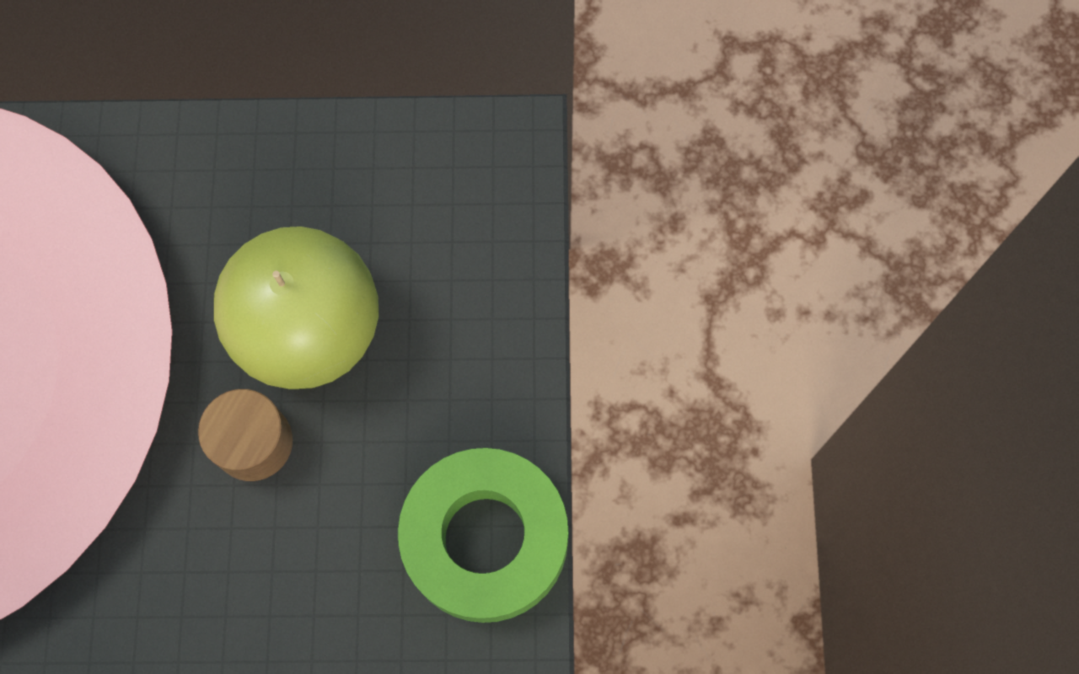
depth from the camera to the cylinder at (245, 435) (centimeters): 50.9
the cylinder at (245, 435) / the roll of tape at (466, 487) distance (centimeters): 8.8
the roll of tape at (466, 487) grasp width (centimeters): 6.6
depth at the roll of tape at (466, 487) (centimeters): 50.7
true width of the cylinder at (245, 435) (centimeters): 3.7
